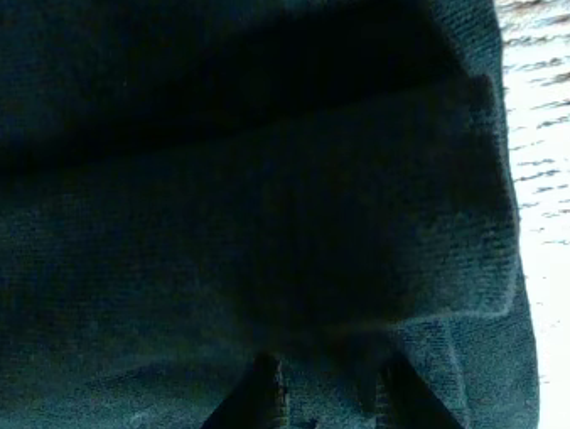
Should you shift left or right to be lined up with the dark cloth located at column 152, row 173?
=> Left.
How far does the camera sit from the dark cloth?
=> 7.4 cm.
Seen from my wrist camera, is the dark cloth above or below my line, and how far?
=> Up 4.2 cm.
